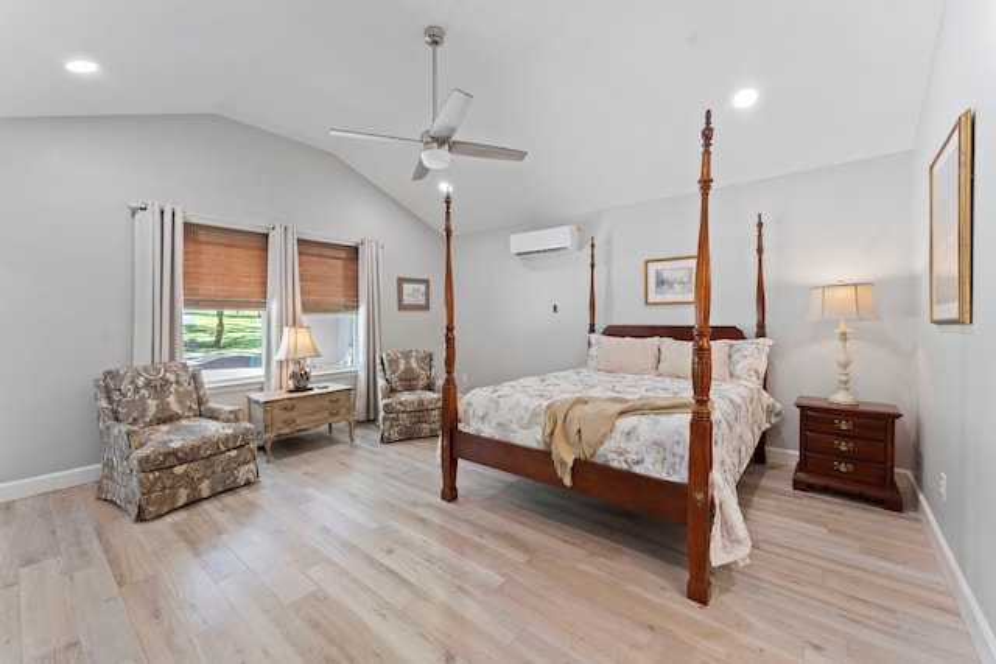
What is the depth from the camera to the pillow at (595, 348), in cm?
456.2
